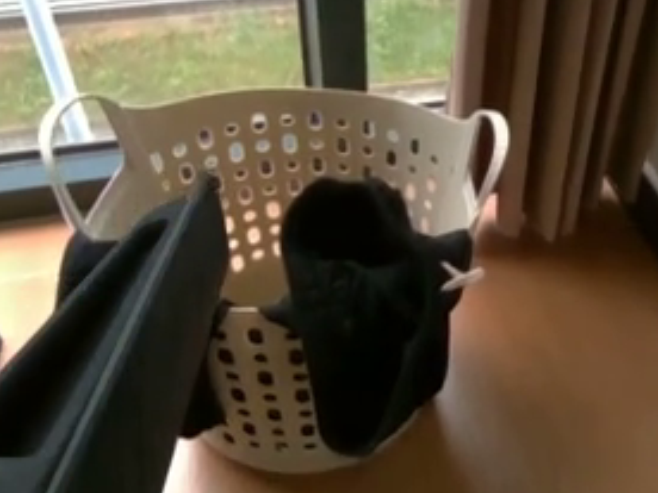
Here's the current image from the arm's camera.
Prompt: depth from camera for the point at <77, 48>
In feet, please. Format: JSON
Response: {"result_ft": 4.0}

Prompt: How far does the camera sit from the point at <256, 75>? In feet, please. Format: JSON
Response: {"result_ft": 4.1}

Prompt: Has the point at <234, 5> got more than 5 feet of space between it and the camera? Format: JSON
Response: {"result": false}

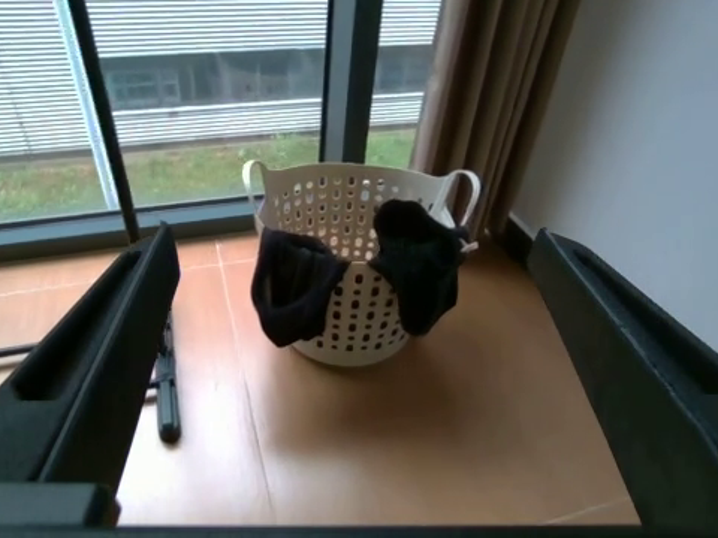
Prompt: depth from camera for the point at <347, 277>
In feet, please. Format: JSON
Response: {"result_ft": 2.5}

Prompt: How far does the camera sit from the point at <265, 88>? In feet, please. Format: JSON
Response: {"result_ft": 4.2}

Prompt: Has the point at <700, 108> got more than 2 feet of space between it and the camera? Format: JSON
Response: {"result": true}

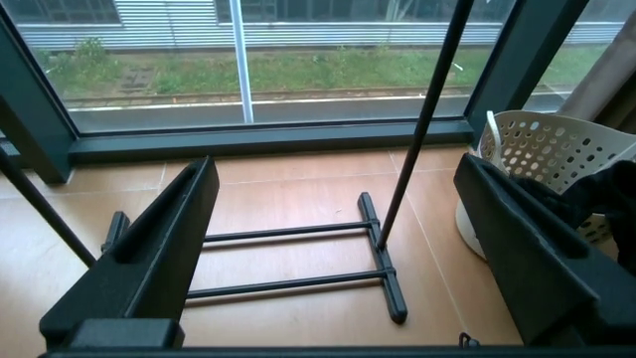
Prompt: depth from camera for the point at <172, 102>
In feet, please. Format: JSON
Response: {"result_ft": 3.8}

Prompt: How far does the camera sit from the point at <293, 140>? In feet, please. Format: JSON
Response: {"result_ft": 4.0}

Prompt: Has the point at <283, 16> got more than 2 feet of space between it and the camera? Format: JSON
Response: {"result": true}

